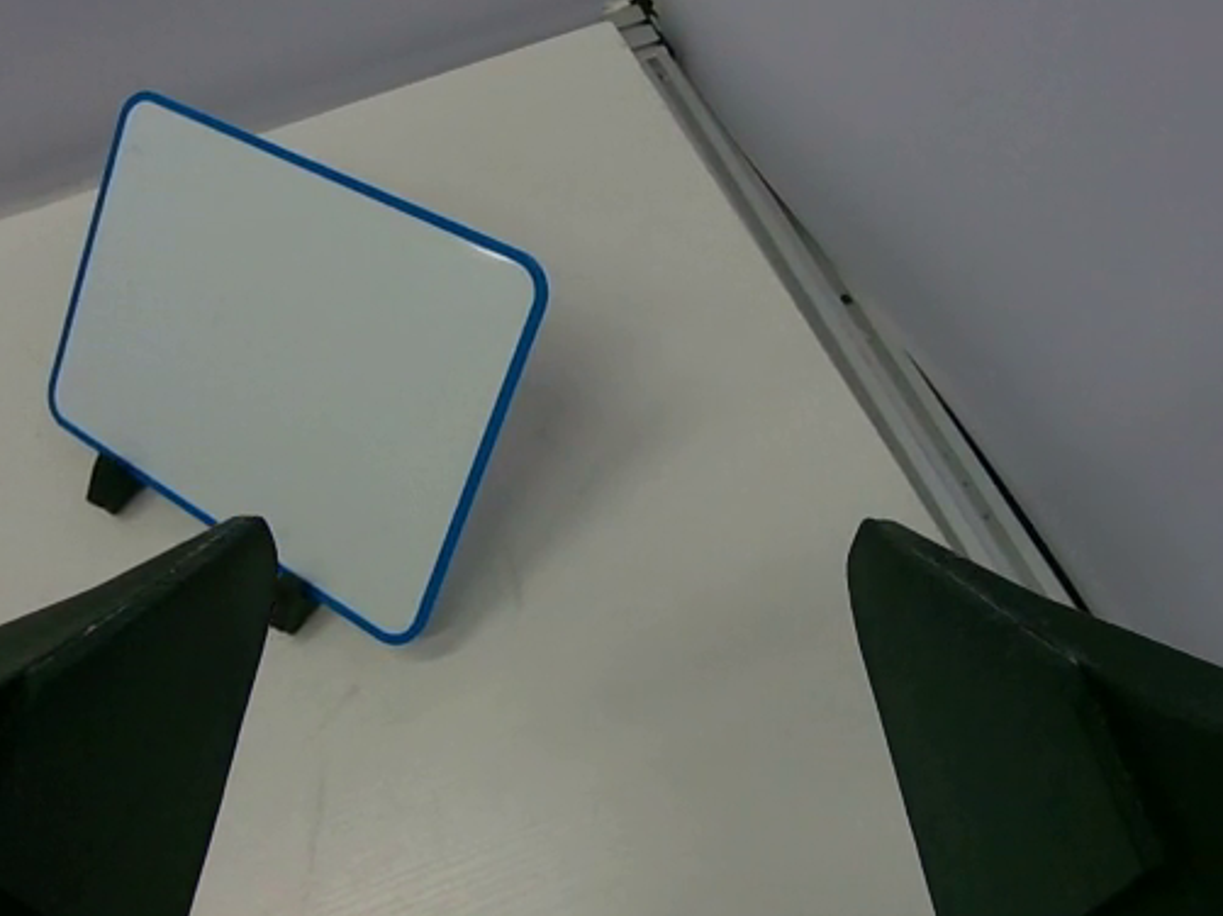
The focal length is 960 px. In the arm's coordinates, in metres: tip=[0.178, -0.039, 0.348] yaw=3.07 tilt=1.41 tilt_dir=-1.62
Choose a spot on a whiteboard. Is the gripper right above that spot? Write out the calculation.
Whiteboard: pixel (293, 395)
Spot straight below the gripper: (652, 829)
Gap right in the image ~ -0.177 m
Gap up in the image ~ 0.207 m
Image right, in the arm's axes = (cos(yaw), sin(yaw)) = (cos(3.07), sin(3.07)) = (-0.997, 0.072)
Image up, in the arm's axes = (-sin(yaw), cos(yaw)) = (-0.072, -0.997)
Move = gap right * image right + gap up * image up = -0.177 * (-0.997, 0.072) + 0.207 * (-0.072, -0.997) = (0.162, -0.219) m
Target = tip + move = (0.178, -0.039) + (0.162, -0.219) = (0.340, -0.258) m
Distance to move = sqrt(0.162**2 + (-0.219)**2) = 0.272 m
Lined up (within 0.02 m)? 0.272 >= 0.02, so no
